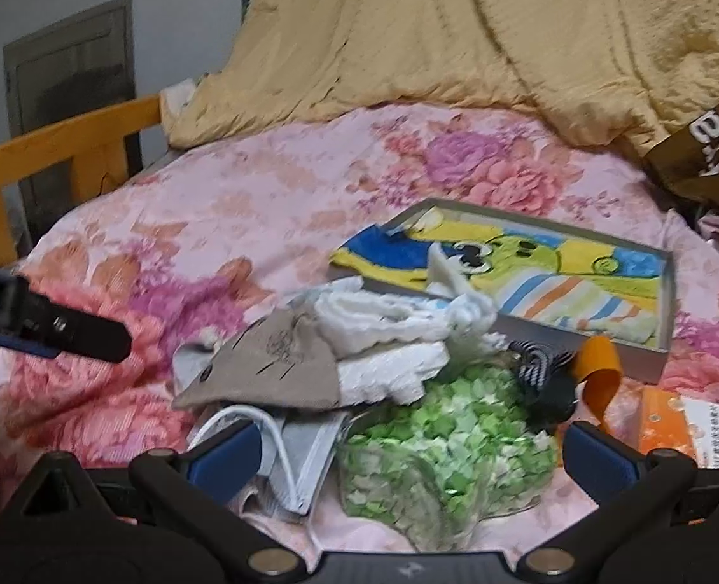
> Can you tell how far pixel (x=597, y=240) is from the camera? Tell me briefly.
I'd say 22.4 inches.
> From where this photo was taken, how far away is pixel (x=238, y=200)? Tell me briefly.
Around 22.9 inches.
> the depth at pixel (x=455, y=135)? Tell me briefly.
It's 29.7 inches away.
